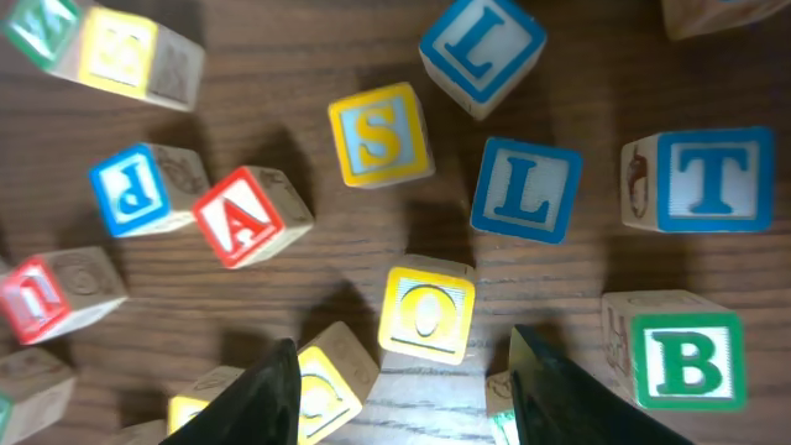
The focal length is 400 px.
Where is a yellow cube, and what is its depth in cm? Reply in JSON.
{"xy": [429, 292], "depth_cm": 13.6}
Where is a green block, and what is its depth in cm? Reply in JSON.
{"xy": [687, 345], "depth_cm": 12.1}
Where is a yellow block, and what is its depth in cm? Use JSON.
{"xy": [119, 43], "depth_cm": 15.4}
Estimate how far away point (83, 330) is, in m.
0.203
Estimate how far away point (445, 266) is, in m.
0.154
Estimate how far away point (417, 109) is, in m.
0.134
